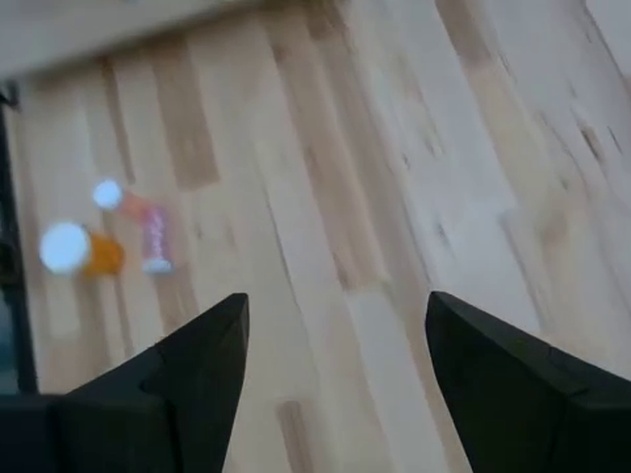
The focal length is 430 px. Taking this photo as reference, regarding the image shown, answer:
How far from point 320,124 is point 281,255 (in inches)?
5.44

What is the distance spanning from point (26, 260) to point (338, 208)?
33.6 centimetres

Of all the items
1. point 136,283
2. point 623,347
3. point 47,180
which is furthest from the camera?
point 47,180

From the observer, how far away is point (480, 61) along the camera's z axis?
1.387 ft

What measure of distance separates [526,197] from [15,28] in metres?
0.553

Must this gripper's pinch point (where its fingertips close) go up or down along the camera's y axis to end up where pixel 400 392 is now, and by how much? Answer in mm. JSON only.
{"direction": "down", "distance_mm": 116}

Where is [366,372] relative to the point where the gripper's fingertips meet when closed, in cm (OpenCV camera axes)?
(3.8, 10.1, 26.9)

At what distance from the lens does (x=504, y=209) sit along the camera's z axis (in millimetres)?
392

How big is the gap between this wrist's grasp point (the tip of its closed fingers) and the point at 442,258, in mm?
301

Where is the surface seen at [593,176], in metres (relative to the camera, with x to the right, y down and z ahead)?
(0.249, -0.054, 0.388)

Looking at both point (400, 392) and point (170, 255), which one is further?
point (170, 255)

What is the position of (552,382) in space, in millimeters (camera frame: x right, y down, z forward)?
(34, 21, 62)

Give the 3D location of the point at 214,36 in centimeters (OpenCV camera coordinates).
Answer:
(-11.1, -22.1, 46.5)

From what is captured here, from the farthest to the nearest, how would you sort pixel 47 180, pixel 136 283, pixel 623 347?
pixel 47 180 > pixel 136 283 > pixel 623 347

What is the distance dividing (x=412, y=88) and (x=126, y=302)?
355 millimetres

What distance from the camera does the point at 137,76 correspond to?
1.535 feet

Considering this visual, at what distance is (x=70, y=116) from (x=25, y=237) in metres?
0.143

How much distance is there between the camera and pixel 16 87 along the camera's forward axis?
0.486 m

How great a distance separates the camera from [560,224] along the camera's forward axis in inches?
15.11

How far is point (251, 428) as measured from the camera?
0.380m

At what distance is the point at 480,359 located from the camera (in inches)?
3.11

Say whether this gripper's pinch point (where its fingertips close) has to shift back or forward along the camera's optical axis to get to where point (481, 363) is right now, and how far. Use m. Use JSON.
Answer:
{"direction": "back", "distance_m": 0.031}

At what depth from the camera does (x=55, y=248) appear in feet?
1.198

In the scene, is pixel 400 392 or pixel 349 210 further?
pixel 349 210

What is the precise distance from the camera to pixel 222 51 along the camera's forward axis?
460mm

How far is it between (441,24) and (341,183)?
19.4cm

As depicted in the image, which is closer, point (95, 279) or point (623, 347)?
point (623, 347)
